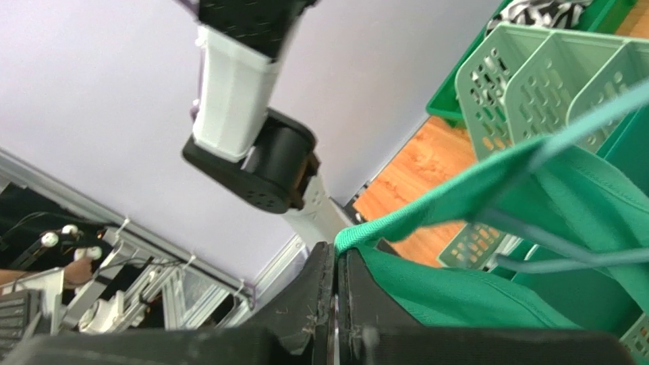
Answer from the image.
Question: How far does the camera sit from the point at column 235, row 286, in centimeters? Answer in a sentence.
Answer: Looking through the camera, the point at column 235, row 286 is about 100.6 centimeters away.

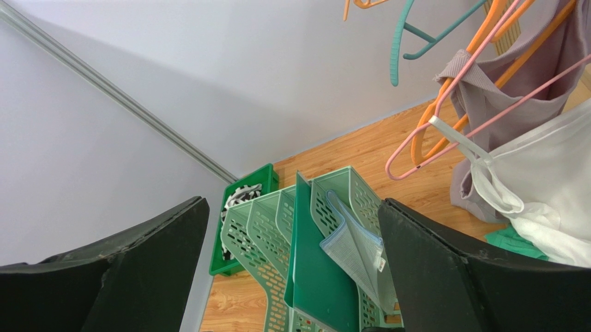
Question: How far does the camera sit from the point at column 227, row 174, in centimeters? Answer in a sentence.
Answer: Looking through the camera, the point at column 227, row 174 is about 130.9 centimeters away.

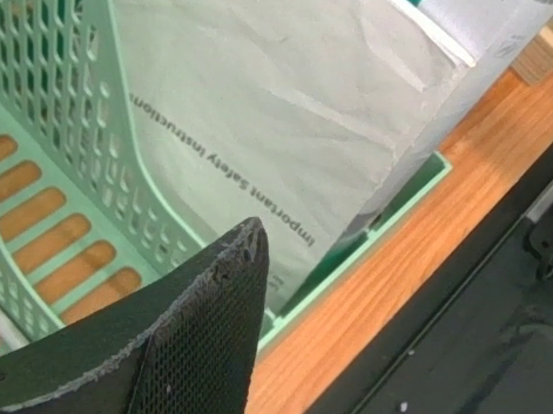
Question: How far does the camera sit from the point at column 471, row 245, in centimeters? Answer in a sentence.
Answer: Looking through the camera, the point at column 471, row 245 is about 58.0 centimeters away.

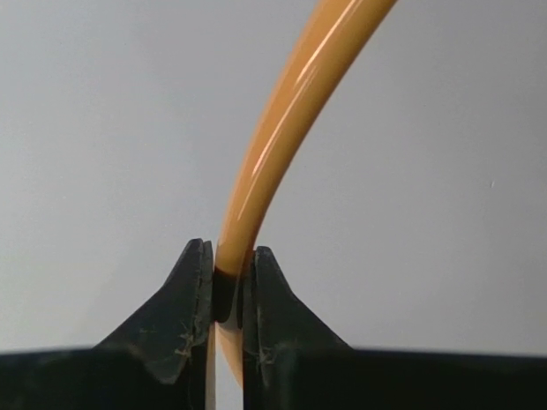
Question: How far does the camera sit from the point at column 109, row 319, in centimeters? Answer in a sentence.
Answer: Looking through the camera, the point at column 109, row 319 is about 50.5 centimeters away.

